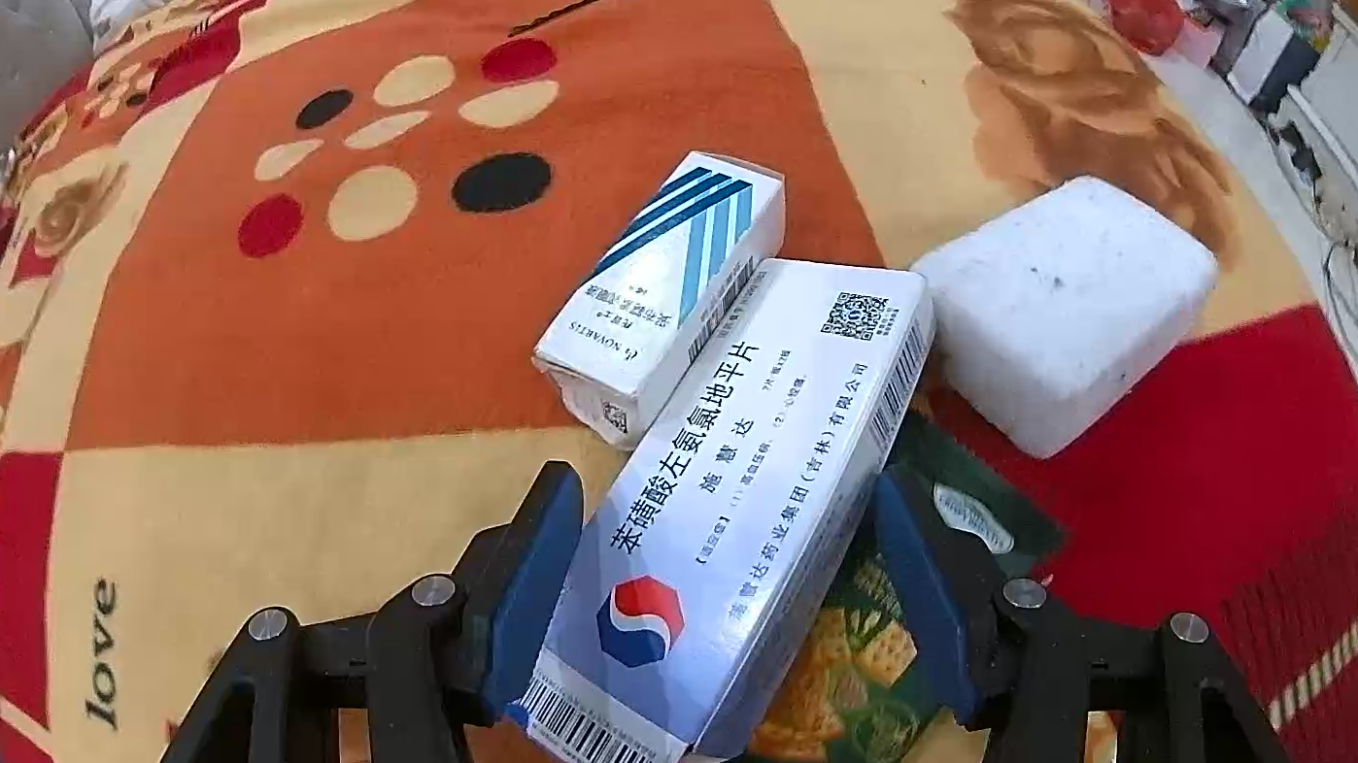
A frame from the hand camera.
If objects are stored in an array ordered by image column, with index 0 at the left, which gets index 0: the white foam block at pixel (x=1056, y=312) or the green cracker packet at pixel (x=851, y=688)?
the green cracker packet
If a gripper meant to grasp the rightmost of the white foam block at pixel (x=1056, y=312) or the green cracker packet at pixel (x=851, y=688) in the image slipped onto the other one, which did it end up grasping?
the green cracker packet
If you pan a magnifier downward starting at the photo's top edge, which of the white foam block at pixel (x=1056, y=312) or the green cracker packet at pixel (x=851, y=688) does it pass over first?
the white foam block
